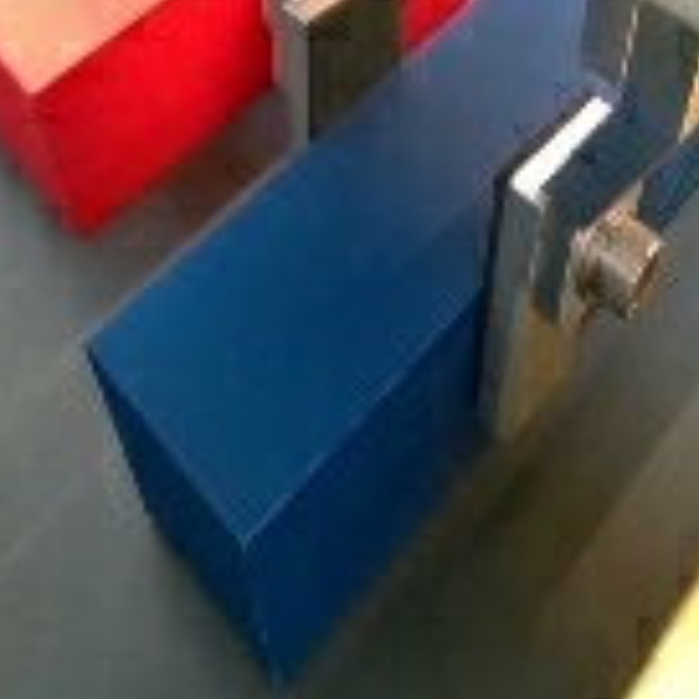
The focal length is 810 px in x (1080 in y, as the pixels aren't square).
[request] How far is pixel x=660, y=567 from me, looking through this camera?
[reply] 140 mm.
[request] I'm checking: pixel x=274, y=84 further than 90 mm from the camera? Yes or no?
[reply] Yes.
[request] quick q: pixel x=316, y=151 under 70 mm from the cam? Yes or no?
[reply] No.
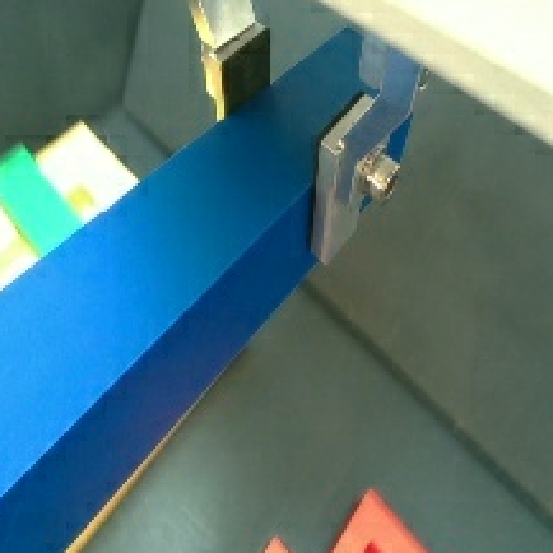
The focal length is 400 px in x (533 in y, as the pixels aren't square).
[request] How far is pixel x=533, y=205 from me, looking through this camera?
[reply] 294 mm.
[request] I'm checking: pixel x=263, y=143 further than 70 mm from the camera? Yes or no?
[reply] Yes.
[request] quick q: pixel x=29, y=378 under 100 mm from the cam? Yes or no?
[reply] Yes.
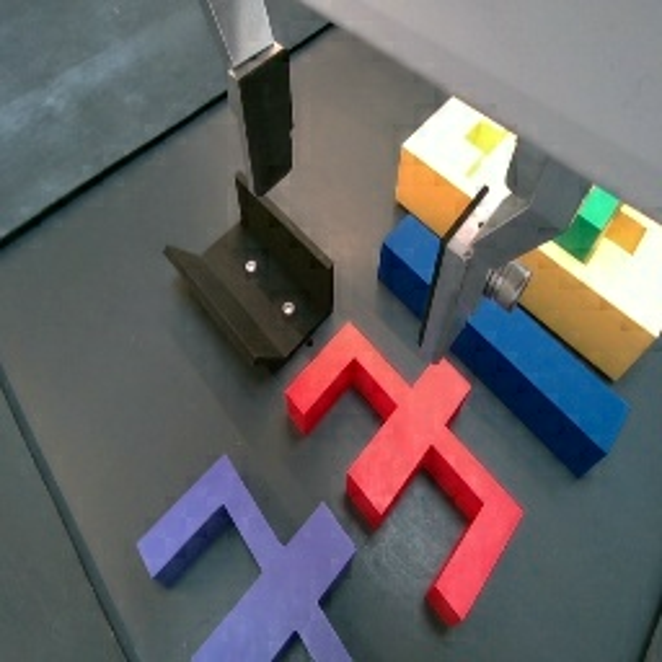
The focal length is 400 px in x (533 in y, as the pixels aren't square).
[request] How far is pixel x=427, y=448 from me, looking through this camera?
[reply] 273 mm.
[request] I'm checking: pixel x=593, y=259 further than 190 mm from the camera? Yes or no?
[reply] Yes.
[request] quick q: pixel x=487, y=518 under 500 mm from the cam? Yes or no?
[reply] Yes.
